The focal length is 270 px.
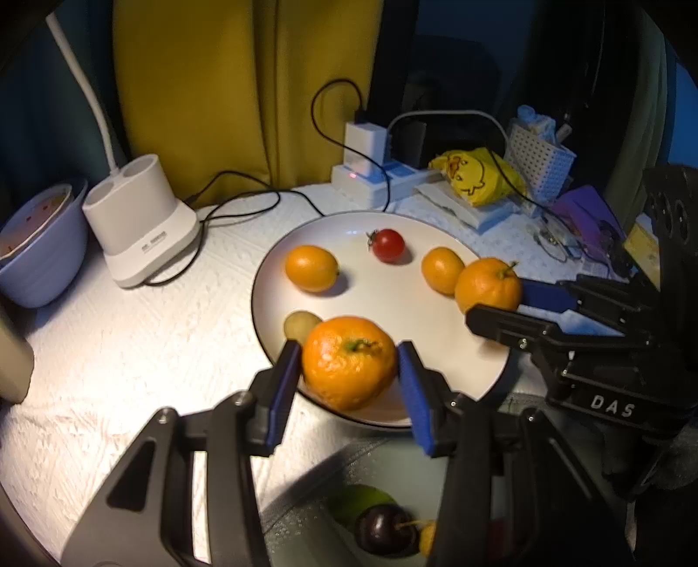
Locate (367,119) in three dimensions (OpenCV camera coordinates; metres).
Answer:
(0.023, -0.187, 0.265)

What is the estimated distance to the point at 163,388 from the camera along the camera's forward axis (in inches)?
5.00

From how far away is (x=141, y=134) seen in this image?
16.8 cm

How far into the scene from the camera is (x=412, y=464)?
4.58 inches

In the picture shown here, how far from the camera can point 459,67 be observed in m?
0.277

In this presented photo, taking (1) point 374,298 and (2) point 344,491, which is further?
(1) point 374,298

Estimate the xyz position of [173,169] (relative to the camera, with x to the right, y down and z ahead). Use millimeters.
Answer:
(-178, -117, 214)

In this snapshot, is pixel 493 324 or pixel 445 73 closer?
pixel 493 324

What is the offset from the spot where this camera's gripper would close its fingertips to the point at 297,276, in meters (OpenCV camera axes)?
(-0.032, -0.039, 0.041)

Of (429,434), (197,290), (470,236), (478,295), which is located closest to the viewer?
(429,434)

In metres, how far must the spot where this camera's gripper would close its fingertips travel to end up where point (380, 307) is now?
0.062

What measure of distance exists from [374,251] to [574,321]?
21.7cm

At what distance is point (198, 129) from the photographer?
196 mm

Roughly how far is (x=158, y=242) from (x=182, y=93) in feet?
0.453

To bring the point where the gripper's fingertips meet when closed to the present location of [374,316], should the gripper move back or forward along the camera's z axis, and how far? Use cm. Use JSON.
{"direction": "forward", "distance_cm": 4.9}

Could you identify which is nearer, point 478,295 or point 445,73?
point 478,295

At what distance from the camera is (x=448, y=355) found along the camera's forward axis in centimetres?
16.1

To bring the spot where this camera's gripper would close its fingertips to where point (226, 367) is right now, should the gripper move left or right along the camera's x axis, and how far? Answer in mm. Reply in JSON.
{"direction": "left", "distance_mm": 73}

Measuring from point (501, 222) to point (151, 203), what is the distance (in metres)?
0.389

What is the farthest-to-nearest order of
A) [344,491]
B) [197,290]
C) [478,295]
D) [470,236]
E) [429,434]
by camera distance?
[470,236]
[197,290]
[478,295]
[344,491]
[429,434]

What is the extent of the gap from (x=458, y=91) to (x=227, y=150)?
1.105 ft

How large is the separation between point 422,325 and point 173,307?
181 millimetres

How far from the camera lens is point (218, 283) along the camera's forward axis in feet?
0.624

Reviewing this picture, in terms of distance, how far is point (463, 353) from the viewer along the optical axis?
0.160 meters

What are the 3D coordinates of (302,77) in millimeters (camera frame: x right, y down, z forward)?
(-43, -199, 201)

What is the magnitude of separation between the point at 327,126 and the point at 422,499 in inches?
12.86

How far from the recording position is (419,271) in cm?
21.1
